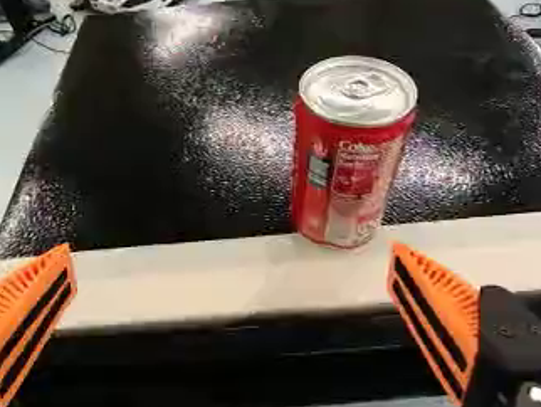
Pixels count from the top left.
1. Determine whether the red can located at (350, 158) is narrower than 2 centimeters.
Nope
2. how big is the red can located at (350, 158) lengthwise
11.0 centimeters
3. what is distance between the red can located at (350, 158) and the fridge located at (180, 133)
17.8 centimeters
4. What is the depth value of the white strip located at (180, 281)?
24.4 centimeters
